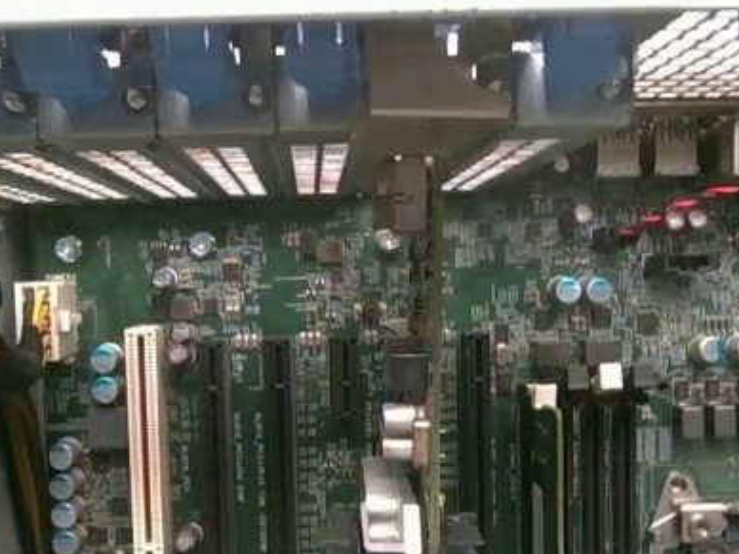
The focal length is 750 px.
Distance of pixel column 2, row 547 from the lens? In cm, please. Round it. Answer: 21 cm
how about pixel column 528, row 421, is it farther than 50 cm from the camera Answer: No
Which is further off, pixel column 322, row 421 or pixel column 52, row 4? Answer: Pixel column 322, row 421
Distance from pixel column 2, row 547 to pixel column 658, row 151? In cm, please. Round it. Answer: 23 cm
